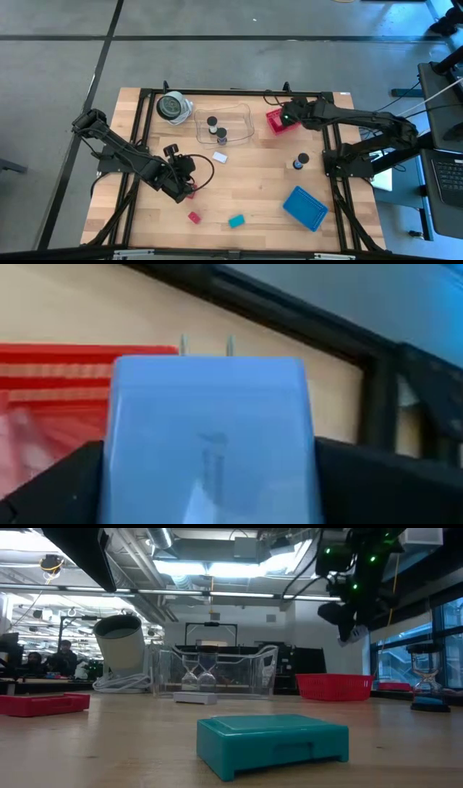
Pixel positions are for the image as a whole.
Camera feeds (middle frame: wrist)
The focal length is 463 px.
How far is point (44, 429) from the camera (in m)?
0.248
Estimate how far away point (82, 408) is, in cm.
26.4
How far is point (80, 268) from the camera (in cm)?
30.1
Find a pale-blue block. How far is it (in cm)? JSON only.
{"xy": [208, 436], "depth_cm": 9.6}
